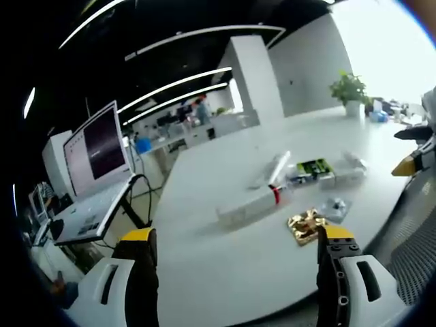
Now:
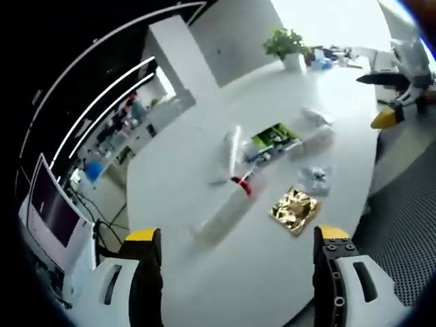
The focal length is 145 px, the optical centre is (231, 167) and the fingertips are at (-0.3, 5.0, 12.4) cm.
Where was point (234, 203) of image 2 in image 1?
[261, 204]
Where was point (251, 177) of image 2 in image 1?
[284, 190]
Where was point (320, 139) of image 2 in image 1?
[350, 178]
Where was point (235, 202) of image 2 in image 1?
[262, 204]
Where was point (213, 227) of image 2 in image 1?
[237, 215]
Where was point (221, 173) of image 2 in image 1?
[260, 182]
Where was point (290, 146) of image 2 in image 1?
[324, 177]
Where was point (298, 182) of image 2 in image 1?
[319, 206]
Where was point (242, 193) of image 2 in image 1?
[272, 199]
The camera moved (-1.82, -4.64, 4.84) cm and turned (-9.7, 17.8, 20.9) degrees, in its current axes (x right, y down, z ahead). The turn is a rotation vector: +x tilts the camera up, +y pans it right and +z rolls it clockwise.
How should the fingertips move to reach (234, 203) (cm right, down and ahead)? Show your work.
Same point in image 1: (261, 204)
Lens distortion: small
Without the rotation = (261, 204) rotated by (9.7, -17.8, -20.9) degrees = (223, 174)
Shift in y = 174 - 203 = -29 px
Pixels from centre = 174 - 167 = 7 px
Depth = (focal length * move down - pixels from centre * move ahead) / shift = (145 * (-4.64) - 7 * 4.84) / (-29) = (-672.8 - 33.88) / (-29) = -706.68 / (-29) = 24.4 cm
Right of the camera = (x - centre x) * depth / focal length = (234 - 231) * 24.4 / 145 = 0.5 cm
Down from the camera = (y - centre y) * depth / focal length = (203 - 167) * 24.4 / 145 = 6.1 cm
Offset = (right, down, depth) - fingertips = (0.5, 6.1, 24.4) - (-0.3, 5.0, 12.4) = (0.8, 1.1, 12.0) cm
Between the fingers? no
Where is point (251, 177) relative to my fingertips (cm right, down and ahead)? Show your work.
Same point in image 1: (284, 190)
Lens distortion: small
Without the rotation = (284, 190) rotated by (9.7, -17.8, -20.9) degrees = (238, 154)
Shift in y = 154 - 177 = -23 px
Pixels from centre = 154 - 167 = -13 px
Depth = (focal length * move down - pixels from centre * move ahead) / shift = (145 * (-4.64) - (-13) * 4.84) / (-23) = (-672.8 - (-62.92)) / (-23) = -609.88 / (-23) = 26.5 cm
Right of the camera = (x - centre x) * depth / focal length = (251 - 231) * 26.5 / 145 = 3.7 cm
Down from the camera = (y - centre y) * depth / focal length = (177 - 167) * 26.5 / 145 = 1.8 cm
Offset = (right, down, depth) - fingertips = (3.7, 1.8, 26.5) - (-0.3, 5.0, 12.4) = (4.0, -3.2, 14.1) cm
Between the fingers? no
